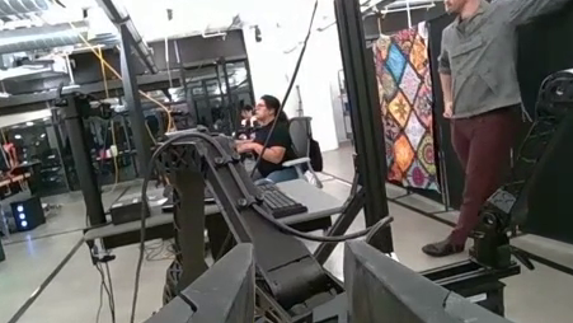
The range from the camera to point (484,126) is 100 in.
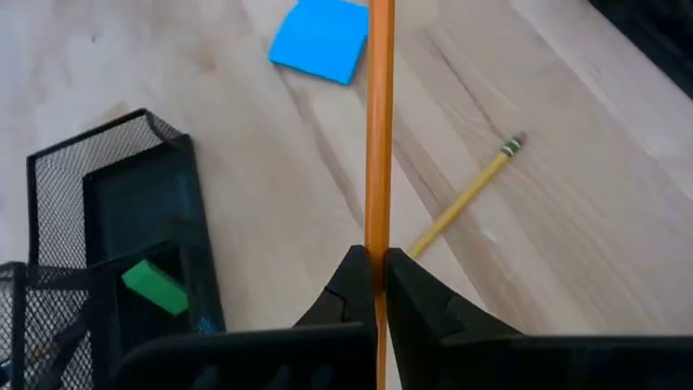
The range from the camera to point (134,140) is 11 in.
